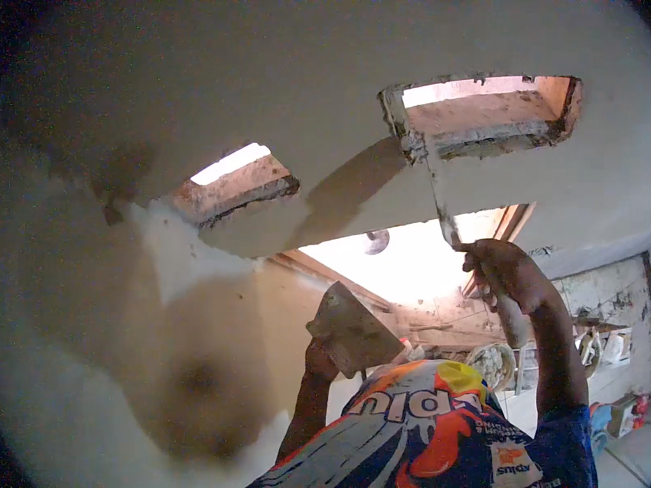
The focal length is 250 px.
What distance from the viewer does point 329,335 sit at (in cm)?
49.1

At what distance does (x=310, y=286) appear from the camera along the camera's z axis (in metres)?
1.011

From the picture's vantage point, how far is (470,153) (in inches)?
14.01

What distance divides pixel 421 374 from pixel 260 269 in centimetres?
57.9

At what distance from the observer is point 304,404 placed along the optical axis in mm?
432

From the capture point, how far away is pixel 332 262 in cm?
243.1

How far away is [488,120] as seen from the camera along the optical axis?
1.070 feet

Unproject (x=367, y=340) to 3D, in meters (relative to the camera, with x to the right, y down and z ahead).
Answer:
(0.083, 0.193, 0.470)

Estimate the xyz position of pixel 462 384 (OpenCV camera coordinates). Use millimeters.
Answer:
(231, 236, 327)

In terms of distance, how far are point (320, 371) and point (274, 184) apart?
389mm

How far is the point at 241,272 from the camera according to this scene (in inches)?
27.57

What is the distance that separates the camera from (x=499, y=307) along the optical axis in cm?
25.0

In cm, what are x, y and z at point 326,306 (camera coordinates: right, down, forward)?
(0.1, 14.0, 54.8)

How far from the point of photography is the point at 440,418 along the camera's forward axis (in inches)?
8.78
